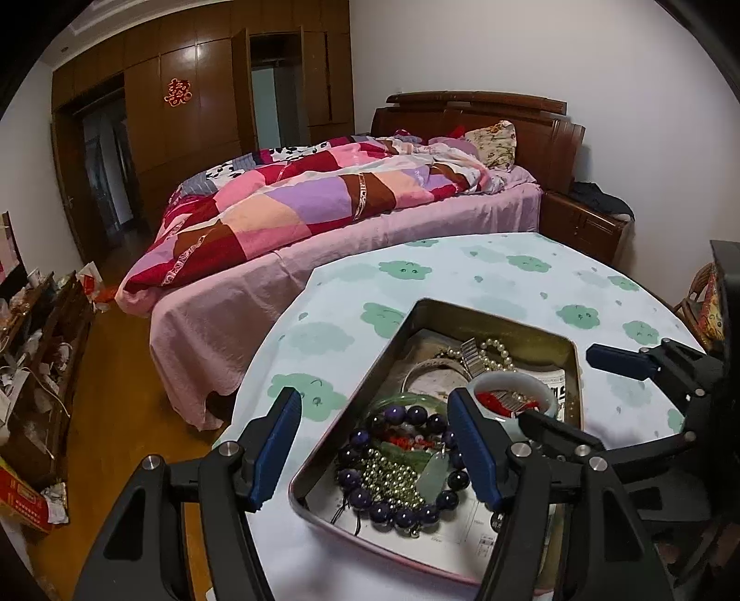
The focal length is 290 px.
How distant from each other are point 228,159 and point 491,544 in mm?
3342

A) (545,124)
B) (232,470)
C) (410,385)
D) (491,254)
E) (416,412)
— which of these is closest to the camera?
(232,470)

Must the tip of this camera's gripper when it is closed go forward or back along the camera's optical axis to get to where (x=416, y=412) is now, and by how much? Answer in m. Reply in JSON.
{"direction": "forward", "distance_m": 0.043}

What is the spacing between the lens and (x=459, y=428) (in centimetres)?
9.9

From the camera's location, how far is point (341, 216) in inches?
33.37

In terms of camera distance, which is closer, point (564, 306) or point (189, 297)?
point (564, 306)

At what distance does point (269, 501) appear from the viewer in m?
0.145

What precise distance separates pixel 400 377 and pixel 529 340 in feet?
0.382

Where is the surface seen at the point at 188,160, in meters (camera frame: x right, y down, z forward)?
(-1.884, -1.616, 2.120)

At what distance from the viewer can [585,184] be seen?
1259 millimetres

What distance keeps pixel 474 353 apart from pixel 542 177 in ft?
5.552

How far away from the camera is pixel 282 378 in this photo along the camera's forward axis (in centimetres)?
22.8

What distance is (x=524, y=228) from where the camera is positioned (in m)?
1.338

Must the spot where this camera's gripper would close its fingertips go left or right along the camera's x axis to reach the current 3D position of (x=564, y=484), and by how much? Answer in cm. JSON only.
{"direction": "right", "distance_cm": 5.6}

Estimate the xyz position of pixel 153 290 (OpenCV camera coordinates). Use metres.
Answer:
(-0.602, -0.077, 0.605)

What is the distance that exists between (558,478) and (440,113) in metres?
2.446

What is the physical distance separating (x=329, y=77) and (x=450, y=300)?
3522 millimetres

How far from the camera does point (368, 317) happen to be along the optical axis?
28.8 centimetres

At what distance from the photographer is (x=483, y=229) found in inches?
44.99

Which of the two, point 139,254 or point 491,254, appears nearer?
point 491,254

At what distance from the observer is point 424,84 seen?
191.2 cm

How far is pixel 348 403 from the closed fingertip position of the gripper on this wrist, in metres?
0.032

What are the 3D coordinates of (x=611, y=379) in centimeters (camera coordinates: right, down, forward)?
(24.2, 6.2, 20.9)

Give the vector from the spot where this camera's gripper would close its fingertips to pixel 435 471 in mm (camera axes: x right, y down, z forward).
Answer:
(37, 55, 16)

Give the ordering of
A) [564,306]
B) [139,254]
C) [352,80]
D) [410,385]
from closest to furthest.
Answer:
1. [410,385]
2. [564,306]
3. [139,254]
4. [352,80]

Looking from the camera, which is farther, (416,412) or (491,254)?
(491,254)

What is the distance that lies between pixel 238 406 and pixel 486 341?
240 mm
